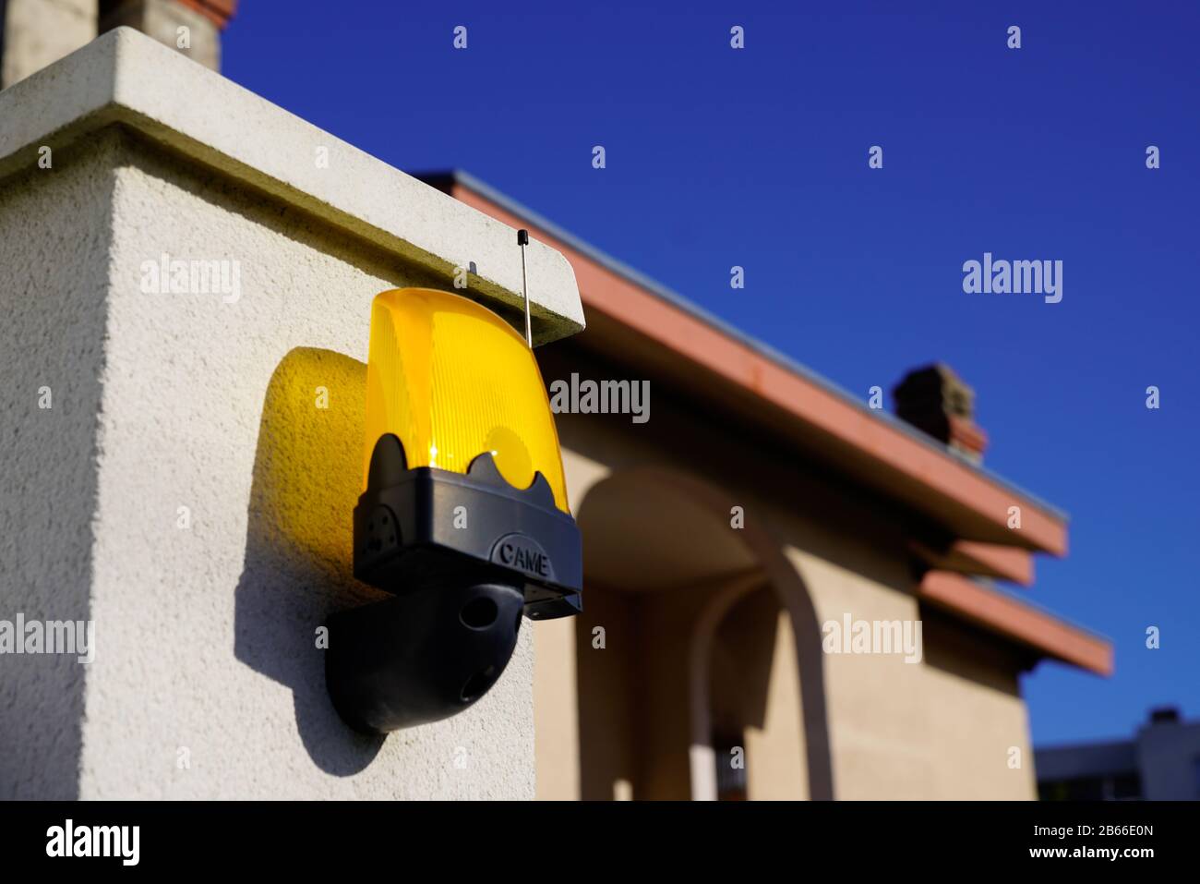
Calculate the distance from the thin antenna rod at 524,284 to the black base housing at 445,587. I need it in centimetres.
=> Around 24 cm.
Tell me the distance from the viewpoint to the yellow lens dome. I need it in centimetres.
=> Around 124 cm.
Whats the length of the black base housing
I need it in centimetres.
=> Around 17 cm.
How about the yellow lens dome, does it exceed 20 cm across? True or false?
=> False.
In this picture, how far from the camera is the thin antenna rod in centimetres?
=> Around 139 cm.
